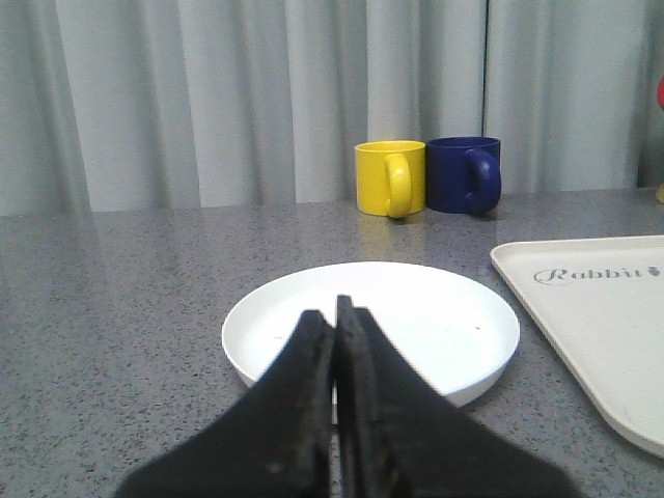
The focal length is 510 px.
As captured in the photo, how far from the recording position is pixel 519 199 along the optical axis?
674mm

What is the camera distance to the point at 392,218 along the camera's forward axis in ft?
2.029

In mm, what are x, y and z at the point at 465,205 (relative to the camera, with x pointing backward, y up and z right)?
(-616, 24, 160)

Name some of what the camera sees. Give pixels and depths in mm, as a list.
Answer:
- white plate [405, 312]: 377 mm
- tray [602, 323]: 341 mm

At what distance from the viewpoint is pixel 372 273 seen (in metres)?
0.421

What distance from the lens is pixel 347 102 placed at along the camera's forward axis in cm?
69.6

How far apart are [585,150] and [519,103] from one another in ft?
0.370

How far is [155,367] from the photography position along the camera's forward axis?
1.067 feet

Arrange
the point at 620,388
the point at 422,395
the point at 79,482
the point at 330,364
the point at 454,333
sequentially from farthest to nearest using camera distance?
the point at 454,333, the point at 620,388, the point at 79,482, the point at 330,364, the point at 422,395

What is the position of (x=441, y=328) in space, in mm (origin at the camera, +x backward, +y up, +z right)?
(-350, -70, 74)

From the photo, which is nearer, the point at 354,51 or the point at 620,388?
the point at 620,388

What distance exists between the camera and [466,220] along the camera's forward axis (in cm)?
59.3

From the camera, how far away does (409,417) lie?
0.238 ft

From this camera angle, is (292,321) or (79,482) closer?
(79,482)

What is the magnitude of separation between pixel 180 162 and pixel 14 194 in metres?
0.237

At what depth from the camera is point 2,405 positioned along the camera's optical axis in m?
0.295

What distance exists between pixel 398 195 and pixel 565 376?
0.312 m

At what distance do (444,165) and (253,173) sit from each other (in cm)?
27.5
